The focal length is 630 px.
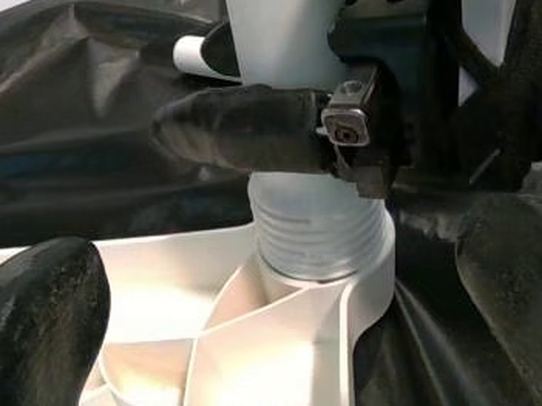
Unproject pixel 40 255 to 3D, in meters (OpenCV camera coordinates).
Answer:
(-0.032, 0.007, 0.087)

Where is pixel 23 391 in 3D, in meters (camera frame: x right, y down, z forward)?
(-0.027, 0.021, 0.068)

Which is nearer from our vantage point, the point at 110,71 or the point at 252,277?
the point at 252,277

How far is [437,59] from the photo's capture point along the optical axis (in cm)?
16.1

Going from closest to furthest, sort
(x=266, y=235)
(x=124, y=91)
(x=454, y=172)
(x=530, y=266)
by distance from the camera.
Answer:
(x=530, y=266), (x=454, y=172), (x=266, y=235), (x=124, y=91)

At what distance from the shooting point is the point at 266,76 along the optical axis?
186 mm

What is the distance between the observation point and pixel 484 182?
6.77 inches

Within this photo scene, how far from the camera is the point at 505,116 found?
160 millimetres

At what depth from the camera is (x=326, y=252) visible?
215 millimetres

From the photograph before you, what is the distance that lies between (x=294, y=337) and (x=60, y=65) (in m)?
0.281

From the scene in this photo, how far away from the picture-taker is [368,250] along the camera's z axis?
0.219m

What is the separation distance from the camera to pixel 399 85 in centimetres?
16.4

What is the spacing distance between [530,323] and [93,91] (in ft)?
1.091

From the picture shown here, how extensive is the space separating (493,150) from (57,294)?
0.406 feet

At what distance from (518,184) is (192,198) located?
0.155m

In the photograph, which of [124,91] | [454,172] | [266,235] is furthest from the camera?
[124,91]

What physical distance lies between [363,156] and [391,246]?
68 mm

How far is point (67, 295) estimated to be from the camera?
8.2 centimetres

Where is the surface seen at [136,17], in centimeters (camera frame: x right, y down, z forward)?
(-9.4, -13.1, 43.5)

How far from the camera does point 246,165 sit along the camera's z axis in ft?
0.618

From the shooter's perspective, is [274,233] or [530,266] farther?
[274,233]

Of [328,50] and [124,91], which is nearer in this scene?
[328,50]

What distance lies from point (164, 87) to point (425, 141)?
0.234 m
